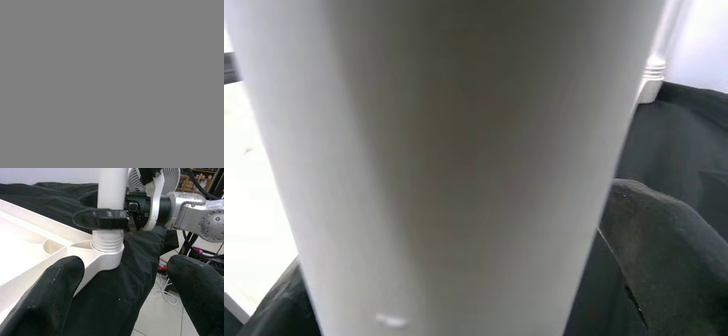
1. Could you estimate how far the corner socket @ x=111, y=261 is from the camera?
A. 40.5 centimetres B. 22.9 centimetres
B. 22.9 centimetres
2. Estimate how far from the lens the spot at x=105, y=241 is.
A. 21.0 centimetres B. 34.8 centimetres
A. 21.0 centimetres
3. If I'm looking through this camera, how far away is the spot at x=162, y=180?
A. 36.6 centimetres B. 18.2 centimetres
B. 18.2 centimetres
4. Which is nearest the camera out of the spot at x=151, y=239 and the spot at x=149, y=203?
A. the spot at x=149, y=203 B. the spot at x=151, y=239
A. the spot at x=149, y=203
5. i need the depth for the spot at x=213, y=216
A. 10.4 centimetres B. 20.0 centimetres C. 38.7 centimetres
B. 20.0 centimetres
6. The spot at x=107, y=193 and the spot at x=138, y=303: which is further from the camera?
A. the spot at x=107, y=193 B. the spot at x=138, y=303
B. the spot at x=138, y=303
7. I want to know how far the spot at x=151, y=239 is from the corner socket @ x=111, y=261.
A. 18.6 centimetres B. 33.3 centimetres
A. 18.6 centimetres
